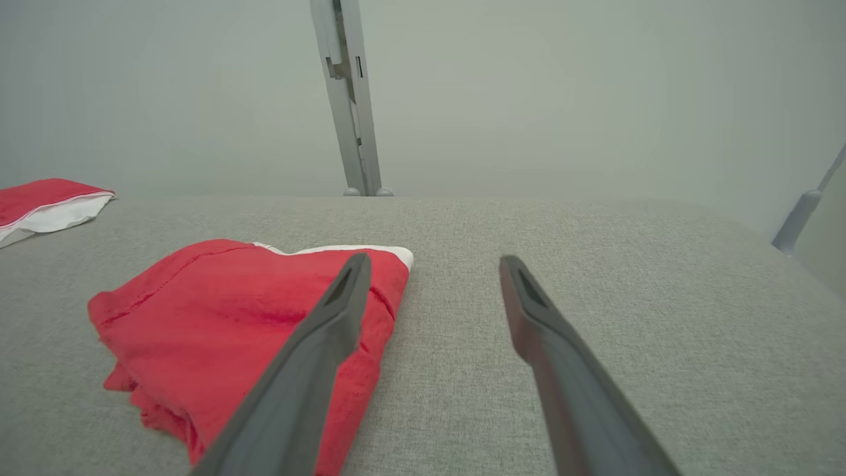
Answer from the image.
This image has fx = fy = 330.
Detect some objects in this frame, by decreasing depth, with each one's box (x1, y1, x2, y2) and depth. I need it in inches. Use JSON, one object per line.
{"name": "grey metal post", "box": [310, 0, 393, 196], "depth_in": 22.4}
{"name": "red cloth", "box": [89, 240, 408, 475], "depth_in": 6.8}

